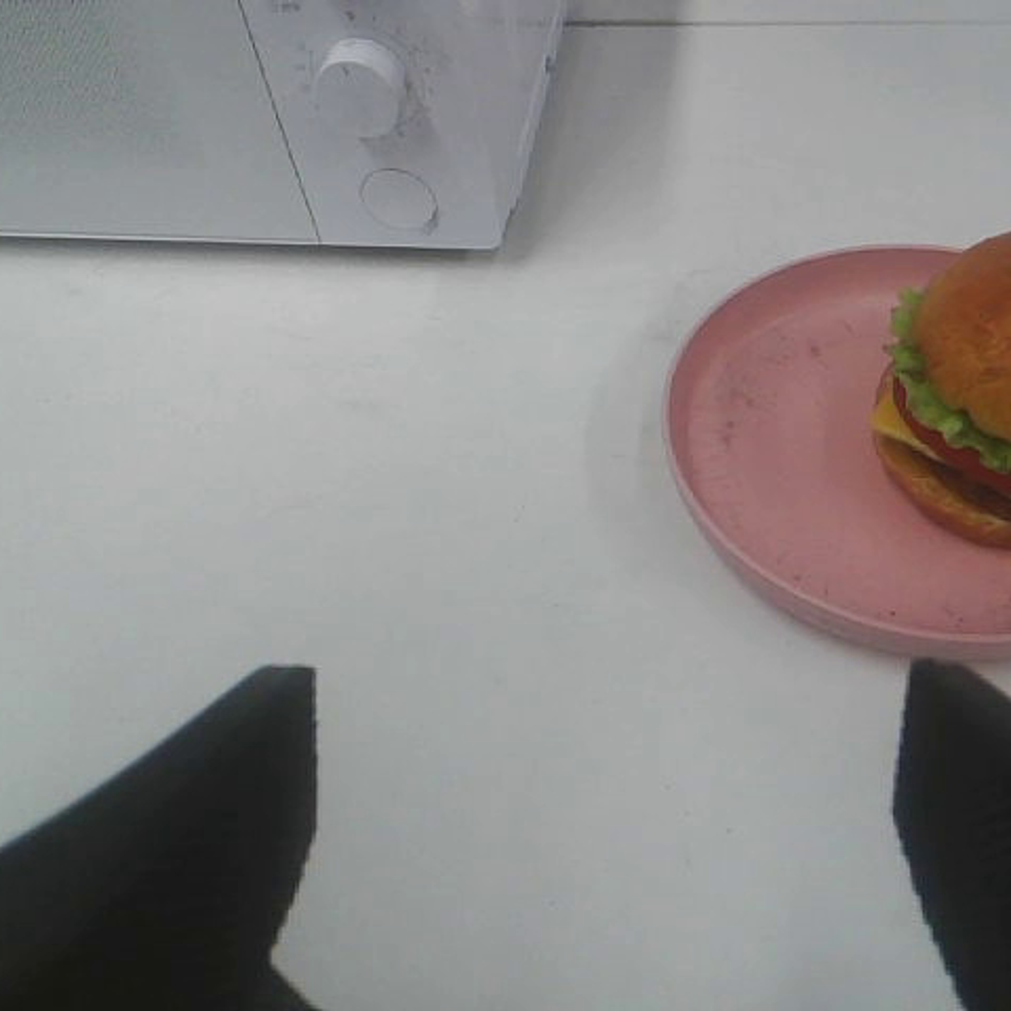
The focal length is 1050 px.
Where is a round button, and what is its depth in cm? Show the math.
Position in the image: (401, 201)
Opposite edges: (361, 190), (436, 209)
Span in the image = sqrt((436 - 361)**2 + (209 - 190)**2) = 77 px
Physical span ~ 3.7 cm
Depth = focal length * physical span / span in the image = 1050 * 3.7 / 77 = 50.5 cm
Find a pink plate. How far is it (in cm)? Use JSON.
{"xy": [788, 493], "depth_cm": 43.2}
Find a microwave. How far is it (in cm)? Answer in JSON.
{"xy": [199, 121], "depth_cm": 48.6}
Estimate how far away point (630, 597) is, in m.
0.41
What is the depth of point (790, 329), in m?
0.49
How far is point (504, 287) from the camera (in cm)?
53.0
